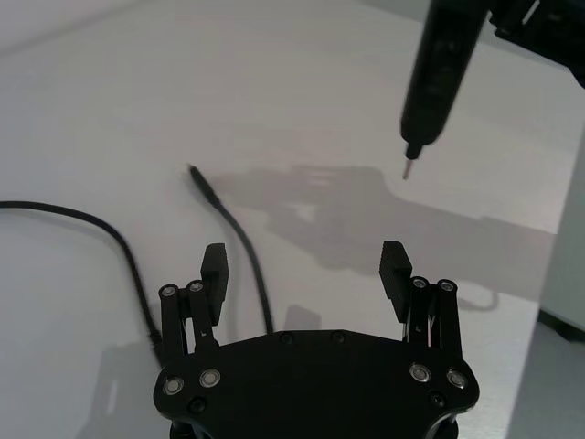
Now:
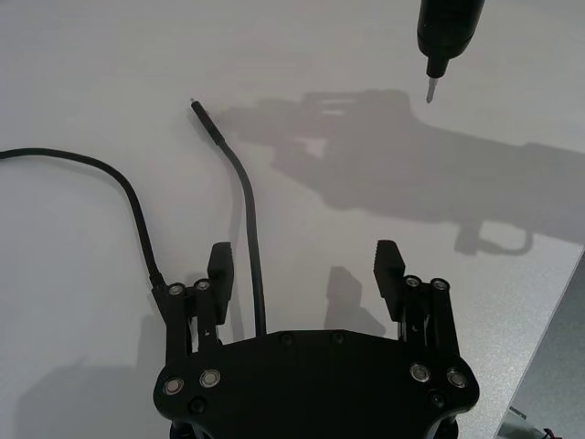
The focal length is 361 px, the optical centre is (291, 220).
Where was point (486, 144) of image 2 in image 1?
[450, 216]
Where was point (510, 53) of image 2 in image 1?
[459, 144]
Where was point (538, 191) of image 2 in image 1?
[496, 256]
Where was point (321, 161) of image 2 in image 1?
[311, 225]
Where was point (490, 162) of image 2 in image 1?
[455, 231]
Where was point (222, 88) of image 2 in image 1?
[216, 156]
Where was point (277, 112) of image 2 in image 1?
[268, 181]
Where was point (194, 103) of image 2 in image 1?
[192, 168]
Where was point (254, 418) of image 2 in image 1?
on the gripper
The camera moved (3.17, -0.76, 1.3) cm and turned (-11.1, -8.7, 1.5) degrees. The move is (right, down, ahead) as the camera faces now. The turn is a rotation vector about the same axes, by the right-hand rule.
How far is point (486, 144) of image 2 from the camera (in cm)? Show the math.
Match in image 1: (450, 216)
Lens distortion: small
Corrected for the turn = (450, 216) rotated by (11.1, 8.7, -1.5) degrees = (525, 136)
Shift in x = 525 - 486 = 39 px
Pixels from centre = 525 - 291 = 234 px
Depth = (focal length × move right - pixels from centre × move ahead) / shift = (361 × 3.17 - 234 × 1.3) / 39 = (1144.37 - 304.2) / 39 = 840.17 / 39 = 21.5 cm
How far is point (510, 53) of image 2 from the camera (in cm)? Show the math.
Match in image 1: (459, 144)
Lens distortion: small
Corrected for the turn = (459, 144) rotated by (11.1, 8.7, -1.5) degrees = (543, 50)
Shift in x = 543 - 510 = 33 px
Pixels from centre = 543 - 291 = 252 px
Depth = (focal length × move right - pixels from centre × move ahead) / shift = (361 × 3.17 - 252 × 1.3) / 33 = (1144.37 - 327.6) / 33 = 816.77 / 33 = 24.8 cm
